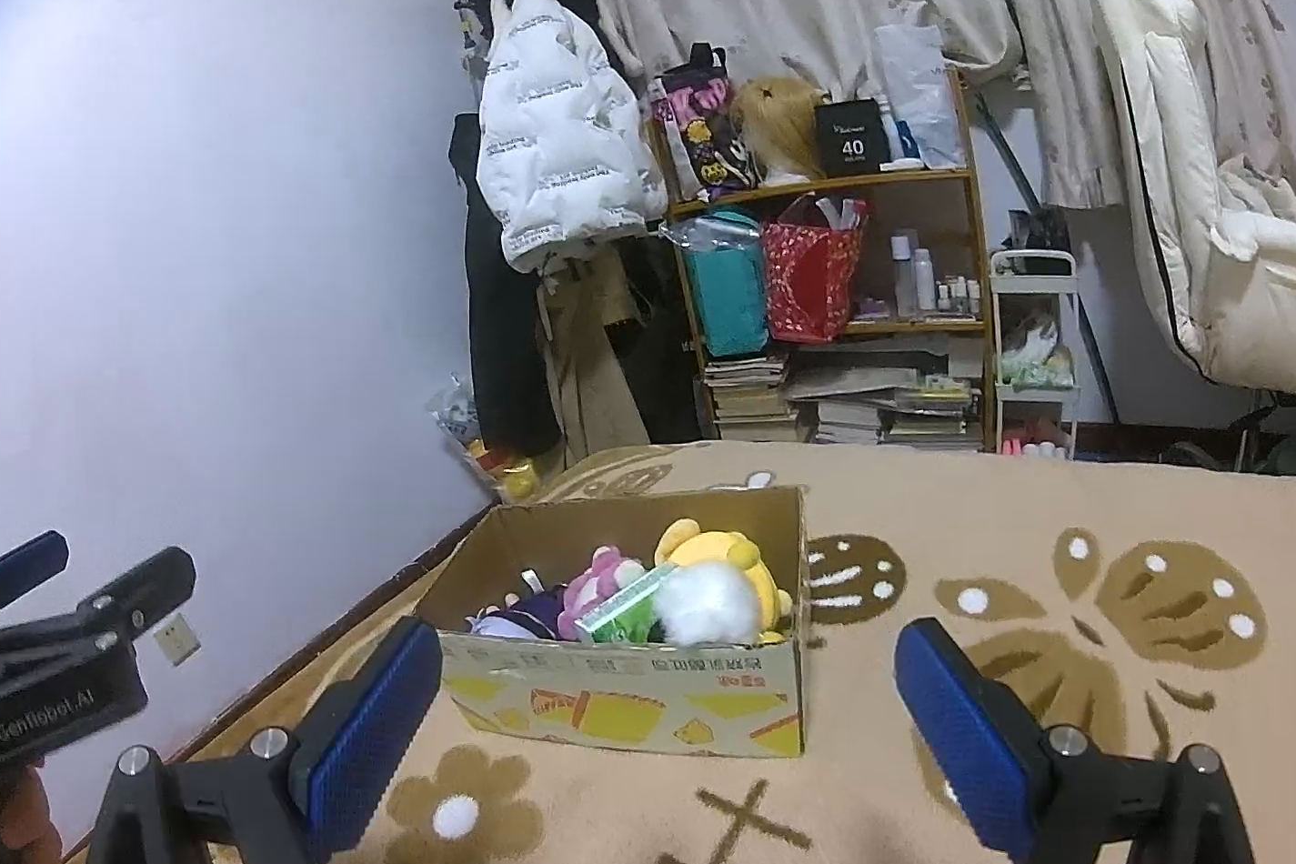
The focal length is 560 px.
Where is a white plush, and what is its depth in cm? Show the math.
Pixel: (708, 599)
Edge pixels: (654, 603), (758, 602)
Apparent size = sqrt((758 - 654)^2 + (603 - 602)^2) = 104 px
True size: about 5.4 cm
Distance = focal length * true size / apparent size = 560 * 5.4 / 104 = 29.1 cm
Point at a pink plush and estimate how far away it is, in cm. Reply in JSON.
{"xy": [612, 571], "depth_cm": 37.0}
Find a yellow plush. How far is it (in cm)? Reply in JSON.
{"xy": [682, 547], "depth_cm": 38.9}
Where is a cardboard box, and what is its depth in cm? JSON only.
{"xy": [733, 702], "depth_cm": 28.9}
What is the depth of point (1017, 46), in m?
0.81
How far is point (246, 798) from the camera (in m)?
0.05
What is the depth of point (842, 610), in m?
0.41
